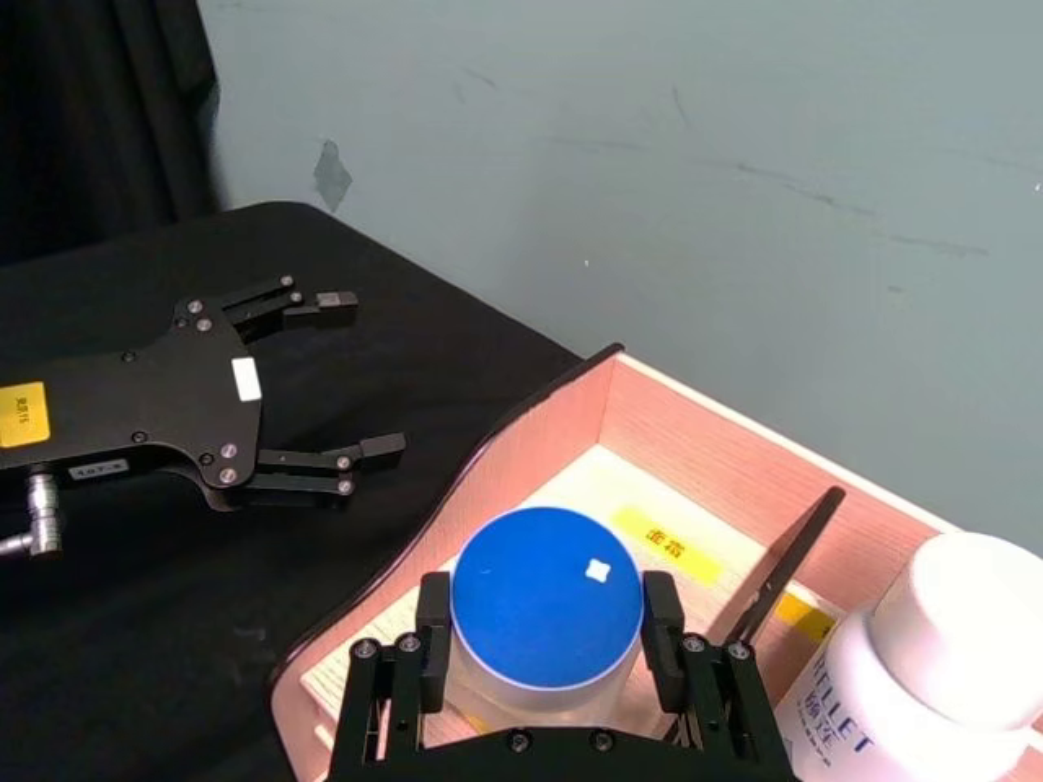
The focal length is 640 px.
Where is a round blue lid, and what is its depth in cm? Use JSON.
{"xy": [548, 606], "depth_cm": 15.0}
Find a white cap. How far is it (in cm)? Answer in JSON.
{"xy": [957, 623], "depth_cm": 13.0}
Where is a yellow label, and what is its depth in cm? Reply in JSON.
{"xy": [30, 411], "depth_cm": 22.4}
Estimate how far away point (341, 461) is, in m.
0.253
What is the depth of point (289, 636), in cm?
31.5
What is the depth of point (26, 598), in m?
0.321
